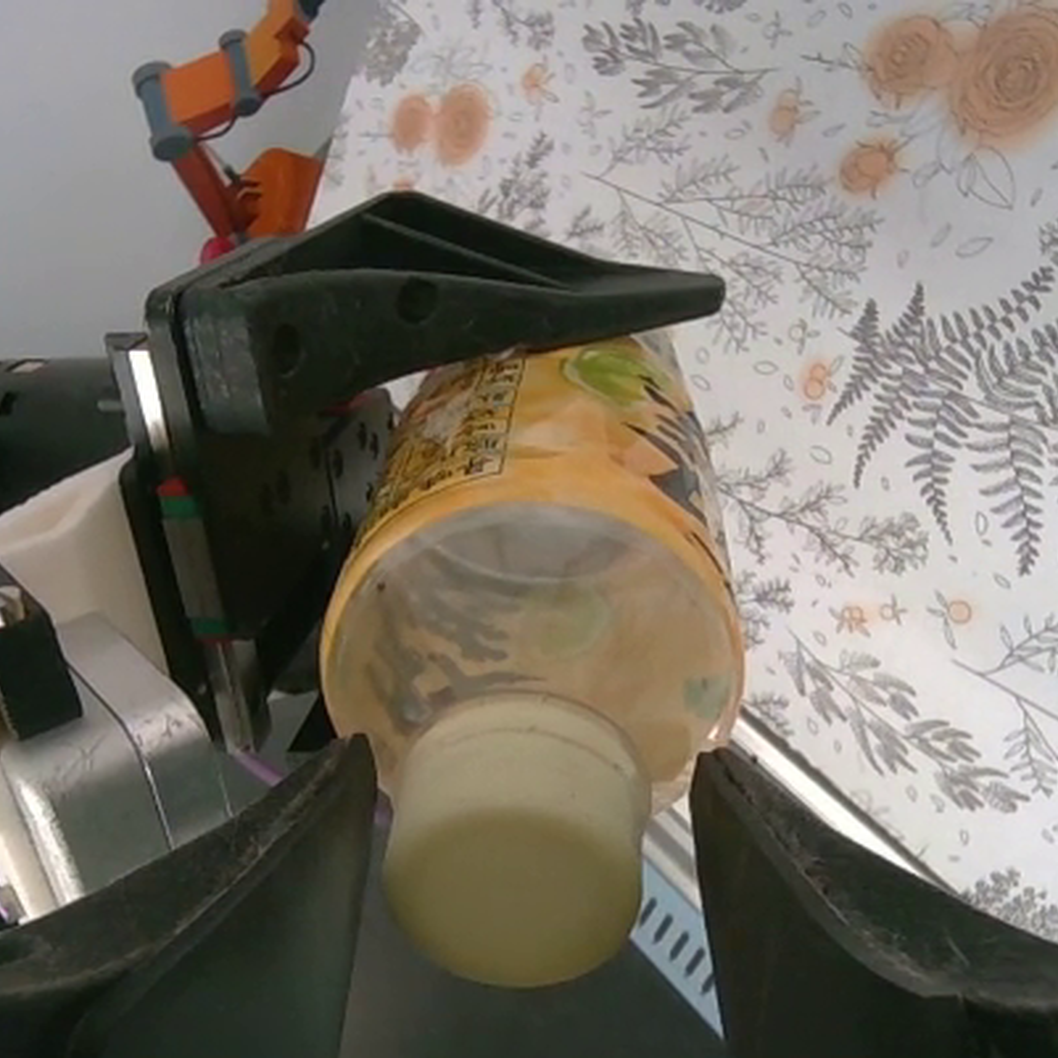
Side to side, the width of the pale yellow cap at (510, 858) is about 3.1 centimetres.
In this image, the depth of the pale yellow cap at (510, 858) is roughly 12.5 centimetres.
